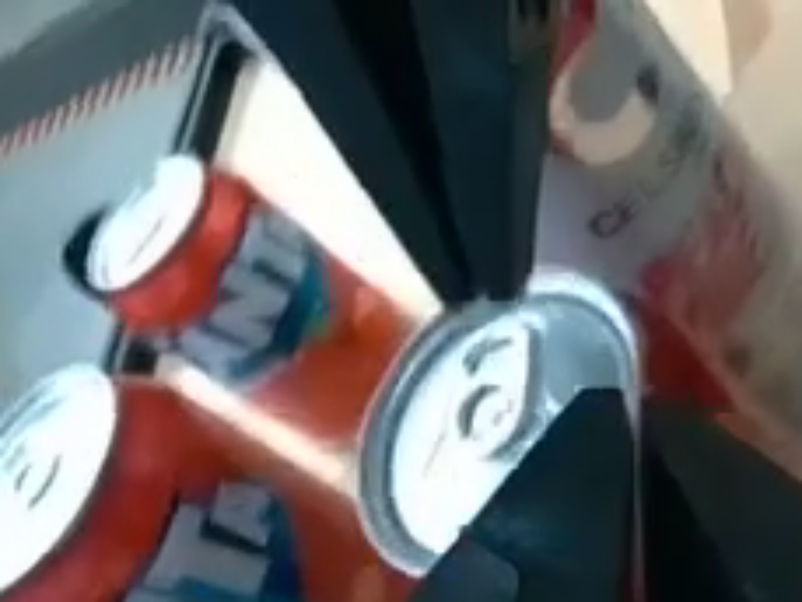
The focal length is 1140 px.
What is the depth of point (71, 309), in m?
2.473
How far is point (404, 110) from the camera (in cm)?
14.8
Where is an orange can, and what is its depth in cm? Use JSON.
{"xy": [218, 281], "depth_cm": 37.8}
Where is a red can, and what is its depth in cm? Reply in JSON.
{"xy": [670, 218], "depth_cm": 23.7}
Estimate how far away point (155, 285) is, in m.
0.374
